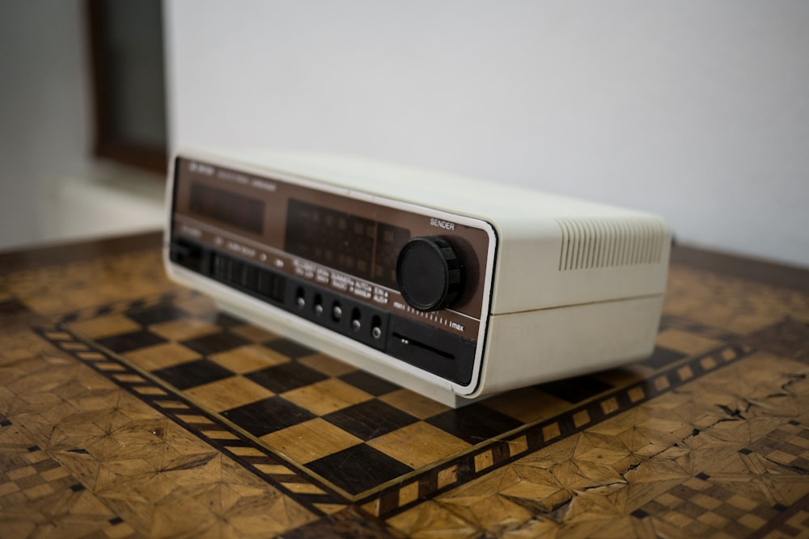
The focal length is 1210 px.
required jaw opening for the tuning dial at 429,273: 3.7 cm.
object length the white plastic housing at 532,276: 26.4 cm.
the vintage radio at 419,268 depth from viewpoint: 60.8 cm.
the radio front panel at 341,261 distance from lens: 66.4 cm.
the vintage radio at 419,268 tip-to-tip length: 26.6 cm.
